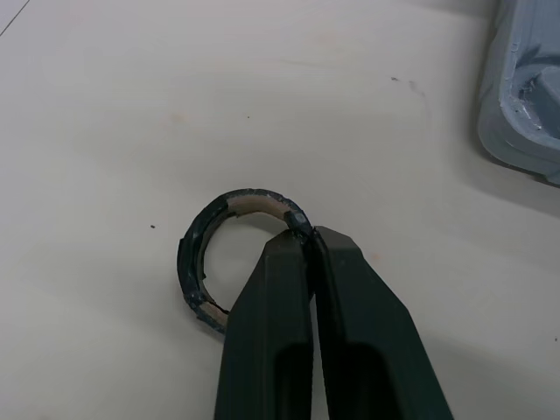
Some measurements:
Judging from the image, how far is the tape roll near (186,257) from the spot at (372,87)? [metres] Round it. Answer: Close to 0.09 metres.
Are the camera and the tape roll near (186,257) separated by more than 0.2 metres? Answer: no
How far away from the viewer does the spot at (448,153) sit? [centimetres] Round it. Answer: 12 centimetres from the camera.
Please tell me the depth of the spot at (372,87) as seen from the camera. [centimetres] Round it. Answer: The spot at (372,87) sits about 13 centimetres away.
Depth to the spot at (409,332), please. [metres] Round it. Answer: 0.06 metres from the camera.
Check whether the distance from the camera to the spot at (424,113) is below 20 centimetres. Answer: yes
